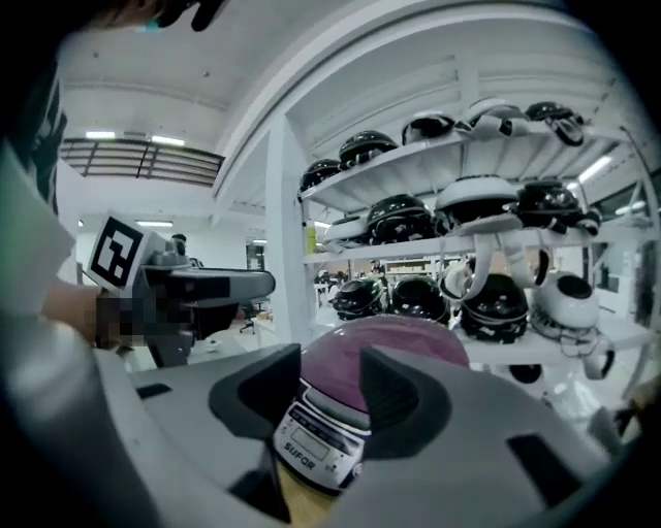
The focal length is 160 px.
The depth of the spot at pixel (196, 174) is 93.3 inches.
The depth of the spot at pixel (439, 249) is 19.4 inches.
The depth of the spot at pixel (258, 234) is 185.2 inches.
The depth of the spot at pixel (352, 201) is 44.4 inches.
The depth of the spot at pixel (309, 405) is 5.2 inches.
The depth of the spot at pixel (221, 209) is 101.6 inches.
Measured point to point, the spot at pixel (196, 174) and the spot at pixel (258, 234) are 100.1 inches apart.
The spot at pixel (412, 219) has a depth from the camera of 23.3 inches.
